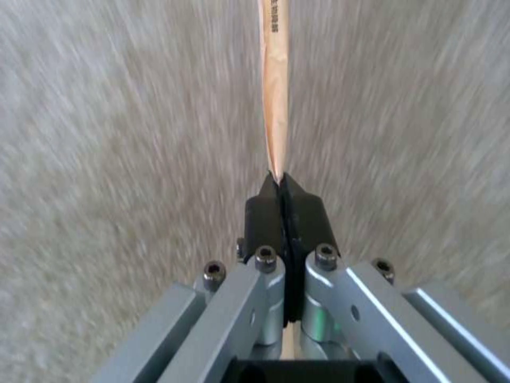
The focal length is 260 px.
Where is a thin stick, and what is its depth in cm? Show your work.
Pixel: (274, 80)
Edge pixels: (262, 91), (288, 90)
Size in pixels = sqrt((288 - 262)^2 + (91 - 90)^2) = 26 px
True size: about 1.5 cm
Distance = focal length * true size / size in pixels = 260 * 1.5 / 26 = 15.0 cm
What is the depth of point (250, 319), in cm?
7.8
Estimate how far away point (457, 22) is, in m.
0.151
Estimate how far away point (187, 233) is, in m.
0.151
